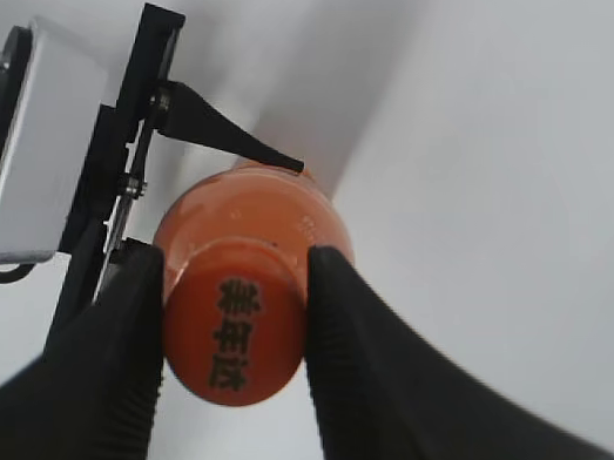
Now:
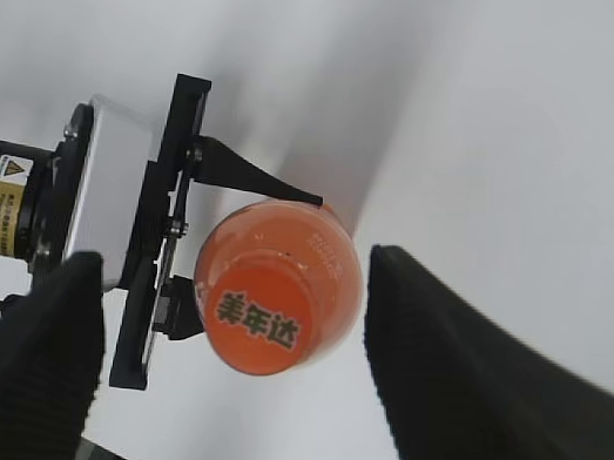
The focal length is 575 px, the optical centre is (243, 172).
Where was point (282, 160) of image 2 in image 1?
[258, 113]
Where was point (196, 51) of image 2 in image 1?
out of view
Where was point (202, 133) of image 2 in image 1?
[171, 77]
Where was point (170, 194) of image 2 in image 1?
[128, 146]
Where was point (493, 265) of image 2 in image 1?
[475, 245]
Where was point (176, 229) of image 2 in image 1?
[133, 188]
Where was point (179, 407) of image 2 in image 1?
hidden
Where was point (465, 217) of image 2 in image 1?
[451, 191]
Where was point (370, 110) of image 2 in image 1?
[360, 66]
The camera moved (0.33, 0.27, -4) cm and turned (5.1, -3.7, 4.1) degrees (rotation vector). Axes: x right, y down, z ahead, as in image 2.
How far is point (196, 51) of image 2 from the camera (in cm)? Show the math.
In image 1: out of view, so can't triangulate
Depth ≈ 39.8 cm
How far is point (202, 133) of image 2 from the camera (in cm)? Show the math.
In image 1: (171, 77)
Lens distortion: small
With the camera's turn undone = (171, 77) rotated by (-5.1, 3.7, -4.1) degrees = (204, 133)
Shift in x = 204 − 202 = 2 px, too small to triangulate
Depth ≈ 39.5 cm
